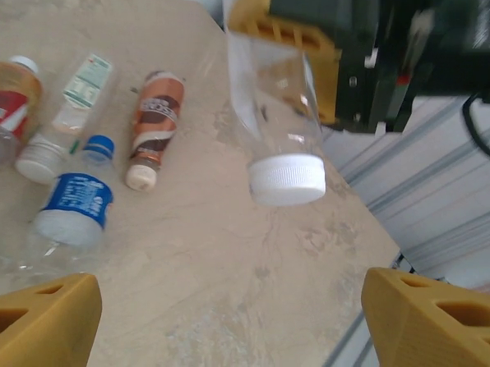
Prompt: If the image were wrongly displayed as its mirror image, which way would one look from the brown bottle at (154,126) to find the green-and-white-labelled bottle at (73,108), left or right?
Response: Right

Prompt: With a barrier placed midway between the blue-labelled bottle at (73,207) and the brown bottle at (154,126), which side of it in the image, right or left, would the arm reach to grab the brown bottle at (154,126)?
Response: Right

